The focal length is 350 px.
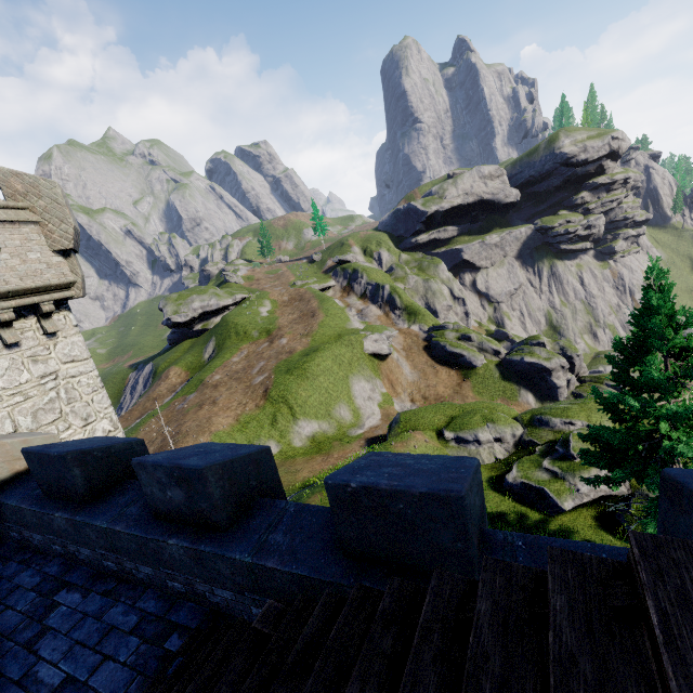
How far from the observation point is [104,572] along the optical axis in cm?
561

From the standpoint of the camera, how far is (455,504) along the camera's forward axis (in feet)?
9.55

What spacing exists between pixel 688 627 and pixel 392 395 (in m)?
36.2

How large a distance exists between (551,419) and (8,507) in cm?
2568

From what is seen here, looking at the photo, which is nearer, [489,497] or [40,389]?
[40,389]

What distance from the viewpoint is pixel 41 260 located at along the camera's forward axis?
30.9 feet

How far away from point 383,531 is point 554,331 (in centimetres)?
7370

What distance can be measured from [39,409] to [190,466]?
8138 mm

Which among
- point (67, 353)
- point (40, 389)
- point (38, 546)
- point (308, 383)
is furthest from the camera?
point (308, 383)

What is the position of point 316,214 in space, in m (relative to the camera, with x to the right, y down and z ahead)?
(-6.17, -27.24, 71.75)

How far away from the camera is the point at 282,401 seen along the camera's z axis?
31953mm

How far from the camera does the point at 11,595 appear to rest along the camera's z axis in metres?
5.57

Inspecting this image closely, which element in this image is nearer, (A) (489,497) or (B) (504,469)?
(A) (489,497)

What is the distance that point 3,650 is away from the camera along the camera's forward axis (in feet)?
15.3

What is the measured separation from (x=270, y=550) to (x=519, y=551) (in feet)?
8.67

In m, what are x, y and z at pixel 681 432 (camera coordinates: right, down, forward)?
(10.92, 2.80, 11.29)

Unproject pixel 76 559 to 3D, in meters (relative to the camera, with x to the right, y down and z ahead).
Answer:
(-4.60, 3.62, 5.90)

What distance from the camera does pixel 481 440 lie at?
23.8 metres

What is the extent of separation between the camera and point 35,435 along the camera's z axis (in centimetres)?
758

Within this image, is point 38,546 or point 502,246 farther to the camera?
point 502,246

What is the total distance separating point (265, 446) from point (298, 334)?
123ft

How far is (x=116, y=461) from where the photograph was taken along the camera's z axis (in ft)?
20.1

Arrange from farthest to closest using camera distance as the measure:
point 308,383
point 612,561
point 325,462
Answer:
point 308,383, point 325,462, point 612,561
